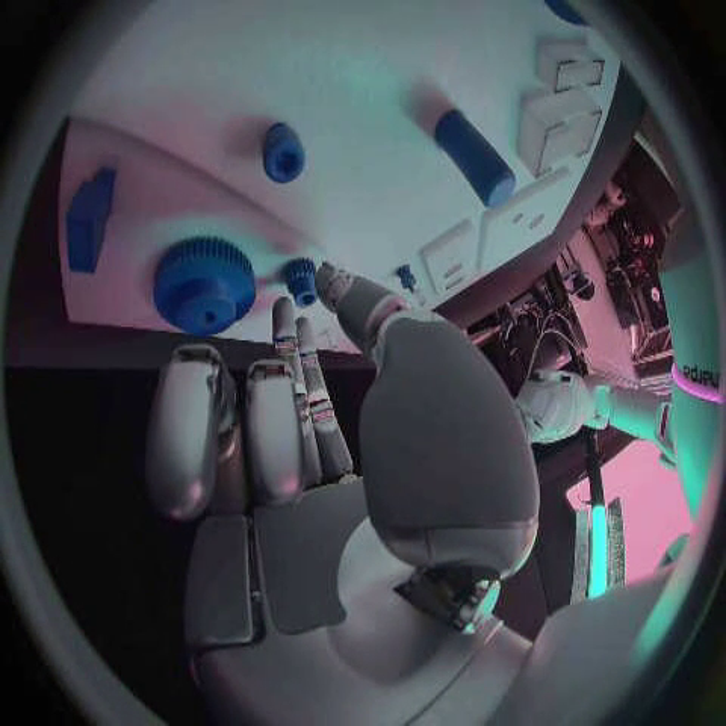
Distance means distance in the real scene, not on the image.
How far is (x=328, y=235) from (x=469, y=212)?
0.12m

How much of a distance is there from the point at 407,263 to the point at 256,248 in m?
0.13

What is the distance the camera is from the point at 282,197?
7.5 cm

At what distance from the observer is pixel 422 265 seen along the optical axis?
189mm

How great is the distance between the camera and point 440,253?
0.17 m

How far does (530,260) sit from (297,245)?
432mm

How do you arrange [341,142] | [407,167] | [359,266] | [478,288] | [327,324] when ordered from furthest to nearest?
[478,288]
[327,324]
[359,266]
[407,167]
[341,142]

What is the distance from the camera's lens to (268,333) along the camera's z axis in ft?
0.60

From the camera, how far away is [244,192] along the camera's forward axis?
64mm

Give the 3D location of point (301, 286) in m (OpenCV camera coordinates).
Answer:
(-0.034, -0.037, 0.118)

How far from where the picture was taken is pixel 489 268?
25.4cm

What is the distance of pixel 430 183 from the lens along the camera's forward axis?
0.10 m

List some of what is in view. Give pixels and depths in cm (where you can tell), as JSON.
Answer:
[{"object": "blue round cap", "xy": [283, 152], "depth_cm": 4.6}, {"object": "blue cylinder", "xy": [475, 156], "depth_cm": 5.6}, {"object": "small blue knob", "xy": [301, 277], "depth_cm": 11.9}, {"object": "blue block", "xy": [89, 220]}, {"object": "blue gear", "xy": [203, 285], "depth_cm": 8.6}]

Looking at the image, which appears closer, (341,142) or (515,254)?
(341,142)

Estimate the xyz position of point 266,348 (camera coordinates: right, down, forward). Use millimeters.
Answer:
(-100, -12, 211)

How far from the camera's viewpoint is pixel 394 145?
0.228 feet

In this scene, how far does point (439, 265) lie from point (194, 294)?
0.20 m

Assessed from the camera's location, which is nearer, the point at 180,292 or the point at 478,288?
the point at 180,292
